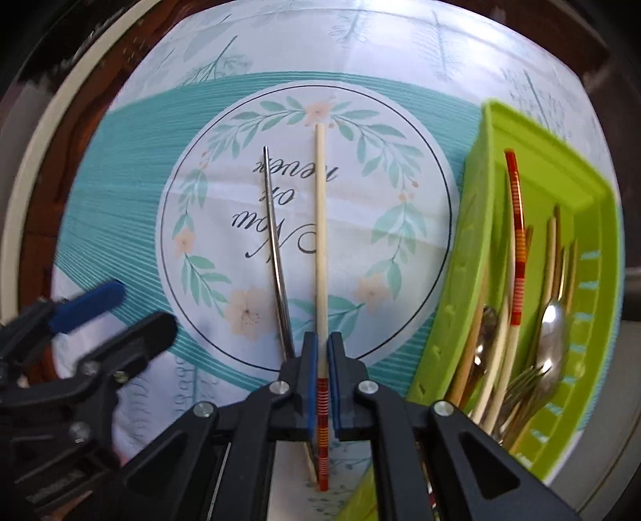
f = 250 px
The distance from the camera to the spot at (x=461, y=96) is 124 millimeters.
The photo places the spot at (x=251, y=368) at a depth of 137 millimeters.
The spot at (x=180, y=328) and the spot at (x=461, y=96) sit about 264 millimeters from each other.
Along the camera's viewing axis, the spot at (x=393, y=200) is 129 millimeters out.
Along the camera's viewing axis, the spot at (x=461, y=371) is 98 millimeters out.
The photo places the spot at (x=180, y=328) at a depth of 146 millimeters.
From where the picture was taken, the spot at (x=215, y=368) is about 141 millimeters away.
